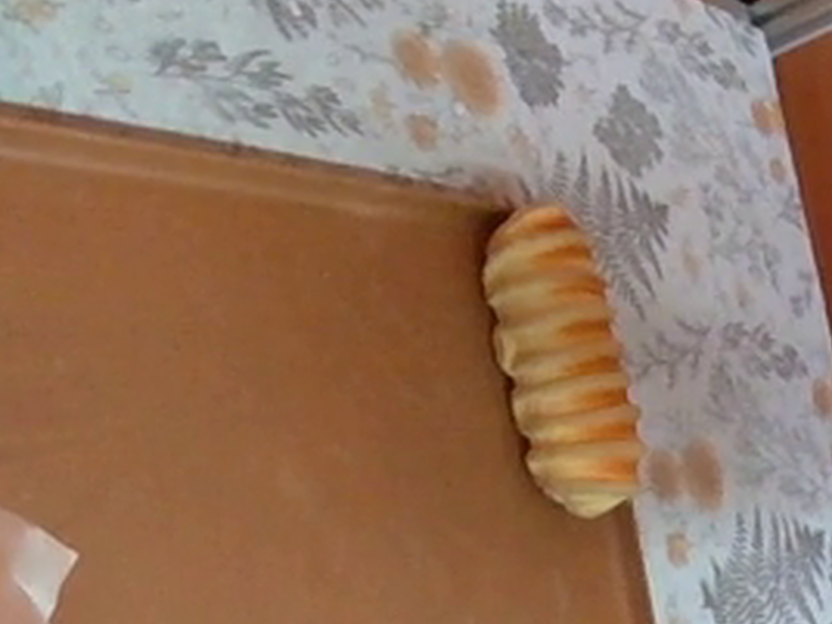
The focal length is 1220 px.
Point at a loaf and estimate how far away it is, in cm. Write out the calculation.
Pixel: (563, 355)
Edge pixels: (524, 208), (597, 516)
Size in the image = √((597 − 524)² + (516 − 208)²) = 317 px
True size ≈ 14.6 cm
Depth = focal length × true size / size in the image = 1220 × 14.6 / 317 = 56.2 cm
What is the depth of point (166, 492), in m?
0.41
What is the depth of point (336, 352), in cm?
48.9
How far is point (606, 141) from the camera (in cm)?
69.0
